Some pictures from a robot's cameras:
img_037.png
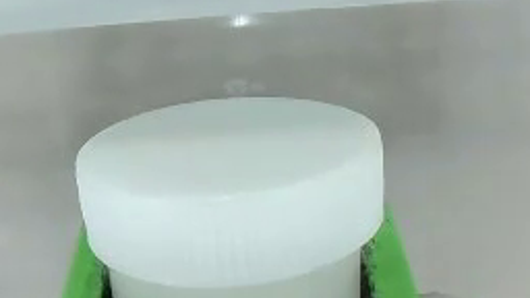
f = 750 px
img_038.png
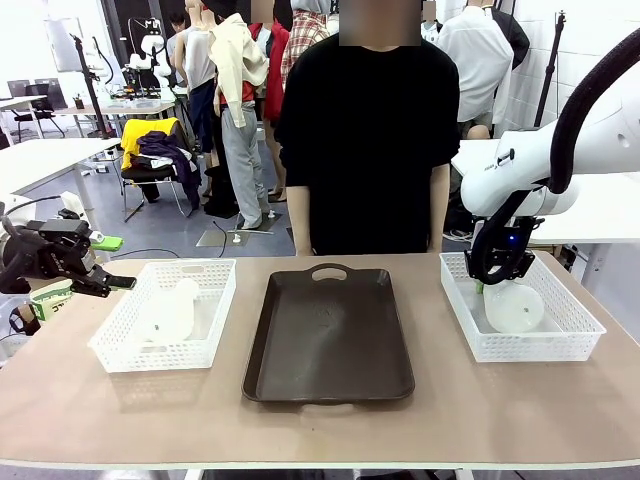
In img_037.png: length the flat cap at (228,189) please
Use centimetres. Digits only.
5.2
